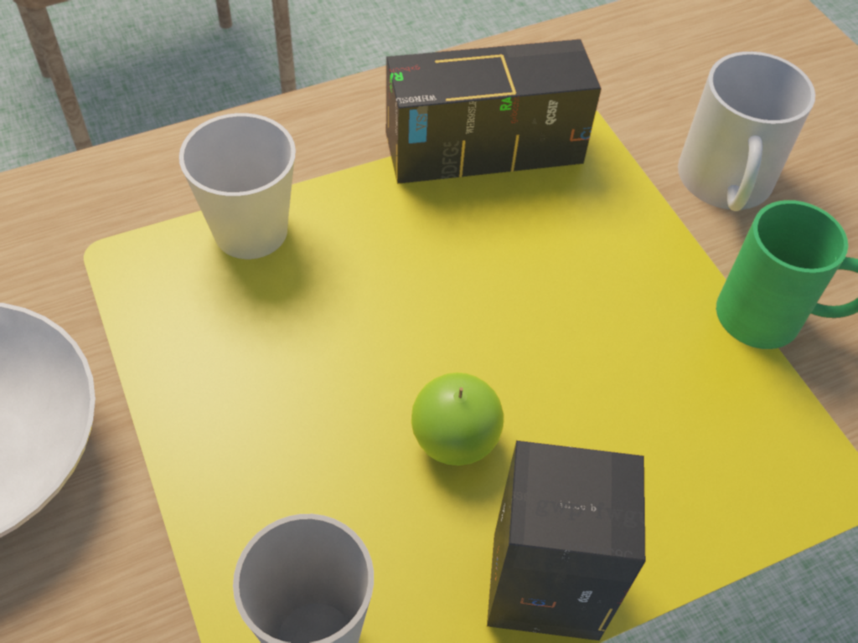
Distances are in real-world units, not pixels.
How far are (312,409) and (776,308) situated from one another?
1.139 feet

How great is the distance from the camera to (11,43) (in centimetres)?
204.6

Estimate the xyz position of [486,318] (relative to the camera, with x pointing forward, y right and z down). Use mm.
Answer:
(765, 45, -2)

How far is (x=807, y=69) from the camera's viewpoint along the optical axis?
95.7 centimetres

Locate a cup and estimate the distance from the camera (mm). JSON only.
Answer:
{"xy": [240, 167], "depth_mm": 793}

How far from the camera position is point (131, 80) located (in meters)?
1.995

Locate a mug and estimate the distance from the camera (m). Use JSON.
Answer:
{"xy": [741, 136], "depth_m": 0.781}

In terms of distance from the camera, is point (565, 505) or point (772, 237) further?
point (772, 237)

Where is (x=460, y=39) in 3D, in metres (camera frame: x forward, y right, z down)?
(2.110, 0.068, -0.607)

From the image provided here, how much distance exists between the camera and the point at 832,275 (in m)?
0.697

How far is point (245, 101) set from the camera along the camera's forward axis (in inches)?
77.68

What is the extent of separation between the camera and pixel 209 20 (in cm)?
211.4

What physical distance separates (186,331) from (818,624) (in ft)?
3.528

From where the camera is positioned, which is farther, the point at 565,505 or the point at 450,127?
the point at 450,127

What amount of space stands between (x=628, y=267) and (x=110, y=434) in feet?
1.386

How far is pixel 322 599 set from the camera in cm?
62.1

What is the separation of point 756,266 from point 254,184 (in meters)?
0.399

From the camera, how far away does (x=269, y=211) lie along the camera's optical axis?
743 mm
